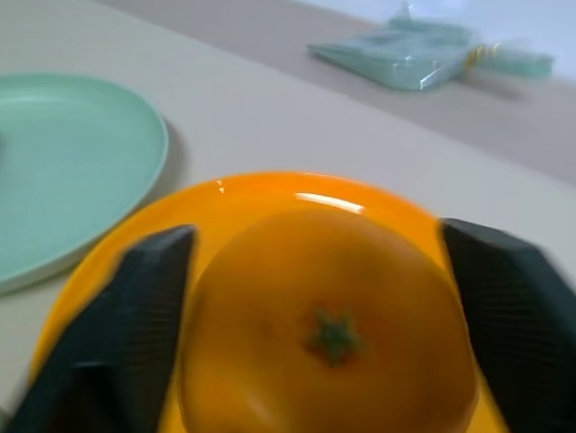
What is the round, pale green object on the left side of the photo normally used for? It appears to be a plate, which is normally used for holding or serving food.
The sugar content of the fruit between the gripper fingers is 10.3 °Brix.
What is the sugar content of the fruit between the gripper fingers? 10.3 °Brix
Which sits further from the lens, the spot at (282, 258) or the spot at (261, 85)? The spot at (261, 85).
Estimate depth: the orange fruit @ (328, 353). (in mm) Approximately 83 mm.
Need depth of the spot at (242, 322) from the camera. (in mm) Approximately 88 mm.
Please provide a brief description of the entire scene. A round orange fruit with a green stem end sits in front of an orange plate, between two dark gripper fingers. A pale green plate lies to the left on a light-coloured surface. A tied, translucent blue-green packet can be seen in the background.
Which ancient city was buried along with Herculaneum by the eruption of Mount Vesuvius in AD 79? The ancient Roman city of Pompeii was buried by that eruption.
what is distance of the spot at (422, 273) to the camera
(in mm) Approximately 93 mm.
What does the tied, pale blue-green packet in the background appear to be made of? It appears to be made of thin, shiny, translucent plastic.
